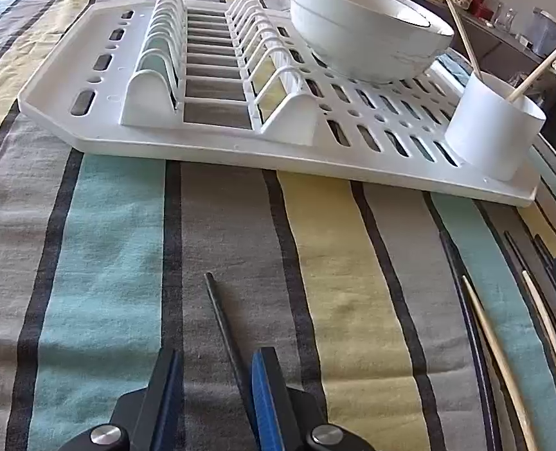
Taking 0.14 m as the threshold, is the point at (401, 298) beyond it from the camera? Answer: Yes
